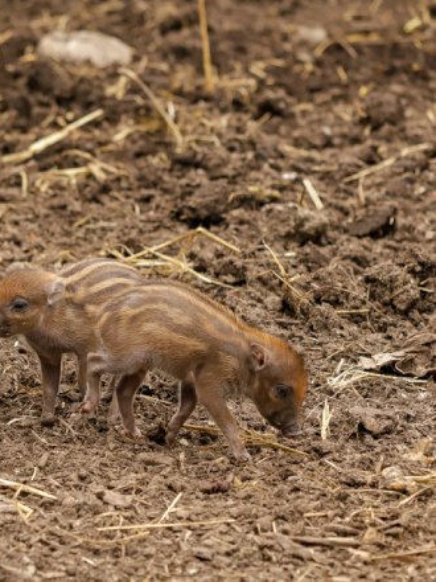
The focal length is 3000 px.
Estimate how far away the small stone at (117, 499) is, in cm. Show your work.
Endpoints: (101, 496), (132, 503)
Actual size ≈ 9.9 cm
Size in pixels = √((132 - 101)² + (503 - 496)²) = 32 px
Depth = focal length · actual size / size in pixels = 3000 · 9.9 / 32 = 928.1 cm
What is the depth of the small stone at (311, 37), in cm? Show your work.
Endpoints: (295, 35), (328, 36)
Actual size ≈ 21.9 cm
Size in pixels = √((328 - 295)² + (36 - 35)²) = 33 px
Depth = focal length · actual size / size in pixels = 3000 · 21.9 / 33 = 1990.9 cm
